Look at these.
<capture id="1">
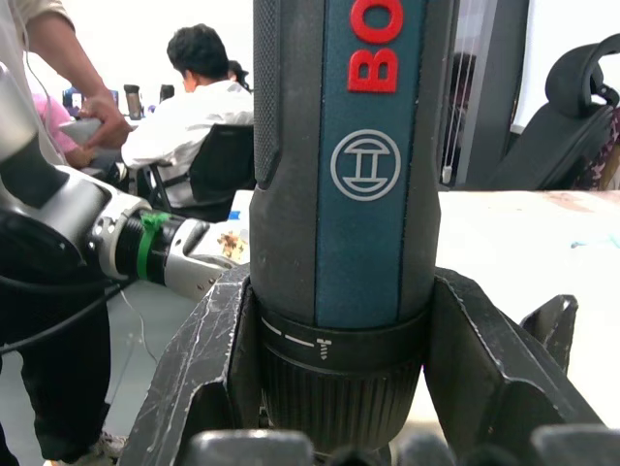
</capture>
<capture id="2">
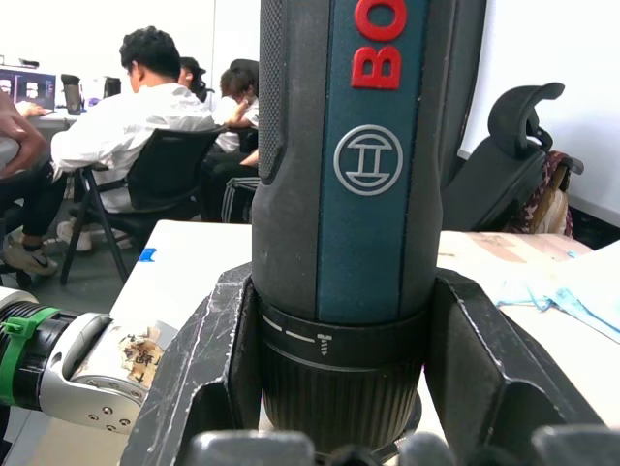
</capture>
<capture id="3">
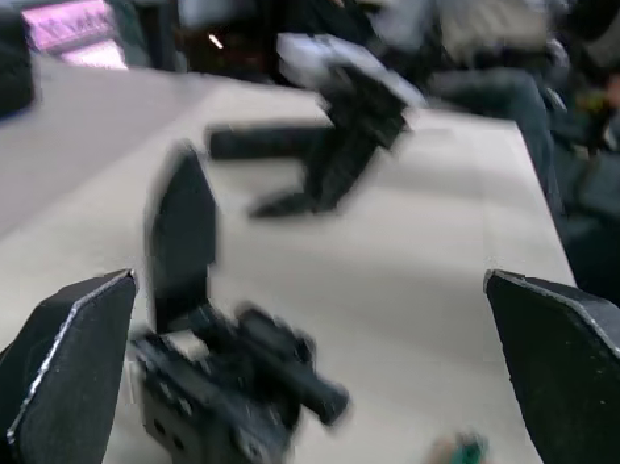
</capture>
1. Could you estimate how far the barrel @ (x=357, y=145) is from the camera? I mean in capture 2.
around 6.2 cm
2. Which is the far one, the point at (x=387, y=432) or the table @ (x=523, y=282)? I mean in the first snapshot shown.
the table @ (x=523, y=282)
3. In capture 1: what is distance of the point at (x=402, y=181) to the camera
around 6.4 cm
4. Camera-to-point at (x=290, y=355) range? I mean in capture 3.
around 18.7 cm
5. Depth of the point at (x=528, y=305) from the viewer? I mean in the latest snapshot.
around 9.1 cm
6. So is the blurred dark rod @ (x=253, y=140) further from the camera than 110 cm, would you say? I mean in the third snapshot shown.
no
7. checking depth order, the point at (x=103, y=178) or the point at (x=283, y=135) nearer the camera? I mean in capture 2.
the point at (x=283, y=135)
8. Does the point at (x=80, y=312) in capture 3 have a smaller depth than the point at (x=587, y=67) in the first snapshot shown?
yes
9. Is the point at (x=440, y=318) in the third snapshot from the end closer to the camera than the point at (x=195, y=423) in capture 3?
yes
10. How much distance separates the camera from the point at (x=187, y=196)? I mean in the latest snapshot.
around 17.4 cm
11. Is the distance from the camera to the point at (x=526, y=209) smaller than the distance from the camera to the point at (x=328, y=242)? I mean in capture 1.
no
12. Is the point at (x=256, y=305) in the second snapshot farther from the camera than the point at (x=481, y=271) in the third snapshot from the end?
no
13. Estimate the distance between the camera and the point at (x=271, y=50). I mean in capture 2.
around 6.3 cm
